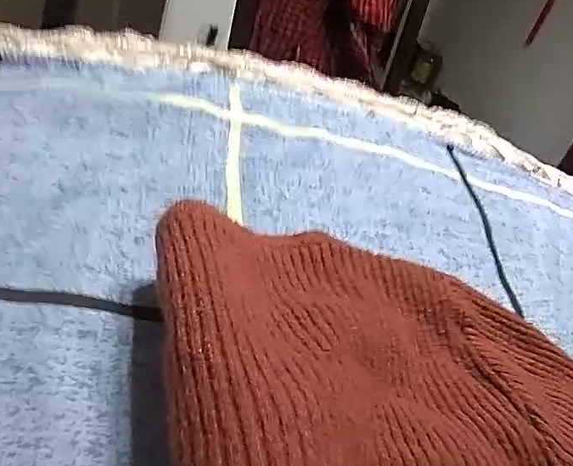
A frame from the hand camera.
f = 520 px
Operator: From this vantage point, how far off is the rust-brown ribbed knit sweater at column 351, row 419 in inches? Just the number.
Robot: 5.4
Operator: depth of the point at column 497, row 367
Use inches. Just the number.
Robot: 7.1
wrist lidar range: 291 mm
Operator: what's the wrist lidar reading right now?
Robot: 291 mm
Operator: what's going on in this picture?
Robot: a rust-brown ribbed knit item lies on a fuzzy blue cloth with pale and dark lines and a fringed cream edge, with a dim room behind it.
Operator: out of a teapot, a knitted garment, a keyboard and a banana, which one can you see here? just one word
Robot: garment
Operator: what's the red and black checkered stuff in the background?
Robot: some plaid fabric
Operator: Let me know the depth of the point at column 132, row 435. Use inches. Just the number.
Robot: 6.0
